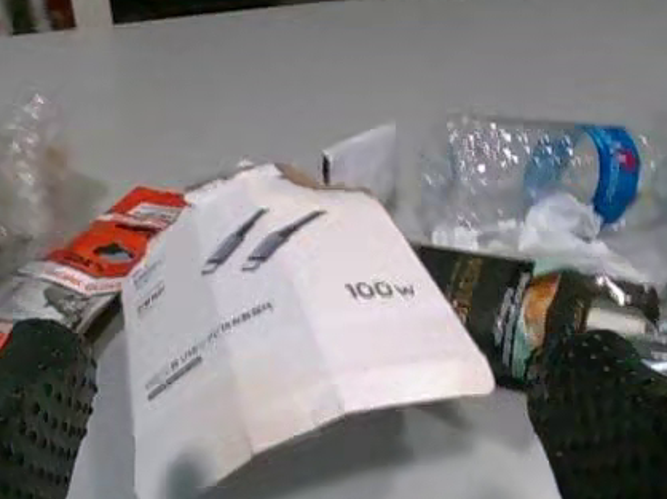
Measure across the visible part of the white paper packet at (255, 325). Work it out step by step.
True size ≈ 9.9 cm
Edge pixels: (130, 375), (419, 260)
Size in pixels = √((419 - 130)² + (375 - 260)²) = 311 px
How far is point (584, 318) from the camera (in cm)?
20.1
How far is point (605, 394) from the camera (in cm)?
8.3
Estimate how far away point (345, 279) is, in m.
0.193
